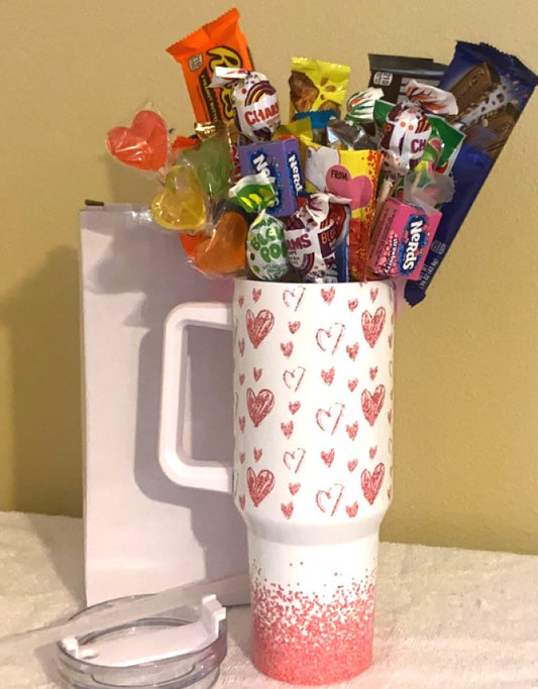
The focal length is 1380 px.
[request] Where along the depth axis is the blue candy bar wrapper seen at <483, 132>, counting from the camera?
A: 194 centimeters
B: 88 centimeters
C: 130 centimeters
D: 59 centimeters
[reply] B: 88 centimeters
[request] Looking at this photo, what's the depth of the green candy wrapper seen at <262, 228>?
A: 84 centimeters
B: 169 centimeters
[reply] A: 84 centimeters
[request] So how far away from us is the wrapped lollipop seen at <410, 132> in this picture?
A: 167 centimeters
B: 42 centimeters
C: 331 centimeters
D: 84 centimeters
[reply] D: 84 centimeters
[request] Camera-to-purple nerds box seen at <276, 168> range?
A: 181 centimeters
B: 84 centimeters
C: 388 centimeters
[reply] B: 84 centimeters
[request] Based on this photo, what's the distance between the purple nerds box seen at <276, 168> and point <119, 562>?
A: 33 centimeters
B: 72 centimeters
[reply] A: 33 centimeters
